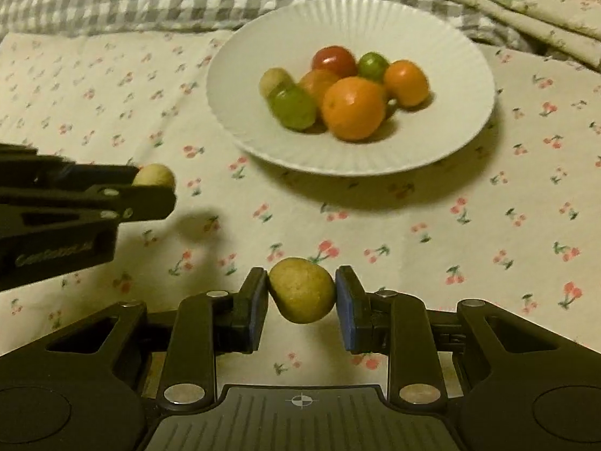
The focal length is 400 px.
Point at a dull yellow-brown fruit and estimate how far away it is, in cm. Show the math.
Pixel: (301, 290)
Edges: (287, 258), (319, 321)
Apparent size = sqrt((319 - 287)**2 + (321 - 258)**2) = 71 px
Actual size ~ 2.4 cm
Depth = focal length * actual size / apparent size = 400 * 2.4 / 71 = 13.5 cm
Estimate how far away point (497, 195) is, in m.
0.242
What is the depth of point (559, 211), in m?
0.223
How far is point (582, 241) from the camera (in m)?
0.206
